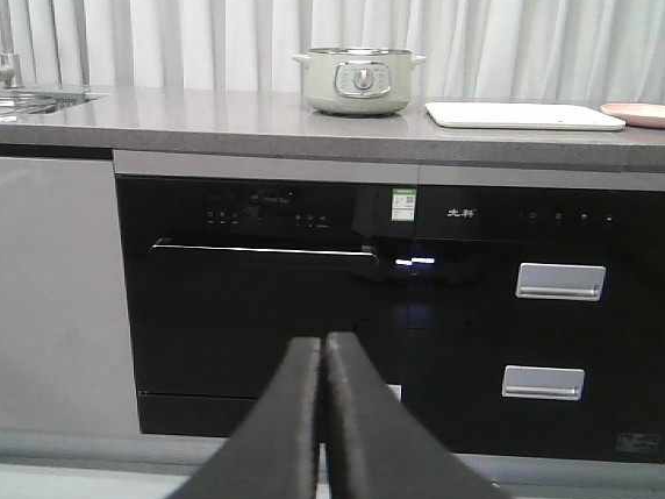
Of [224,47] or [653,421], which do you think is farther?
[224,47]

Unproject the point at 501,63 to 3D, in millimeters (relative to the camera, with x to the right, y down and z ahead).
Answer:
(464, -513, 1590)

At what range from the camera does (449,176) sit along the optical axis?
3.424 feet

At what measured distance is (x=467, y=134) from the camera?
1.080 meters

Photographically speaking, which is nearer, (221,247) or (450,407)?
(221,247)

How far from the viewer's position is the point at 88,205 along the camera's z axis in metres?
1.081

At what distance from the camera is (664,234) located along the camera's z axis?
1.100m

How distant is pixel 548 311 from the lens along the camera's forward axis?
117.1 centimetres

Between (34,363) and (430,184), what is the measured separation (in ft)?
2.985

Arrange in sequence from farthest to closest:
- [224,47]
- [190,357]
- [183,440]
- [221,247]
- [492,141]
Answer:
[224,47]
[183,440]
[190,357]
[221,247]
[492,141]

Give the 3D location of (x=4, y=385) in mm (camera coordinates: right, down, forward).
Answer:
(-716, 296, 1261)

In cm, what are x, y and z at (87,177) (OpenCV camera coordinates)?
(-45.3, -13.4, 105.8)

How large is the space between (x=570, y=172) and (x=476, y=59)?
66.6cm

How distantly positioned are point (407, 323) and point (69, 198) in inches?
27.35

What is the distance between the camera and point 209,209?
42.33 inches

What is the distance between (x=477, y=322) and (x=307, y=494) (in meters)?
1.163

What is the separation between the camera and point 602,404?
124.8 cm

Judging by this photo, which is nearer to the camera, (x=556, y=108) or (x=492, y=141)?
(x=492, y=141)

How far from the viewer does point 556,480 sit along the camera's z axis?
1.337 meters

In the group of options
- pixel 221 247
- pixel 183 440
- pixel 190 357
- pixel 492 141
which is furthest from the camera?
pixel 183 440

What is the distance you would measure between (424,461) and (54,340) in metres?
1.294

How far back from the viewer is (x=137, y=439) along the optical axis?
4.294ft

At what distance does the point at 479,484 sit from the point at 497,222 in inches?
41.24
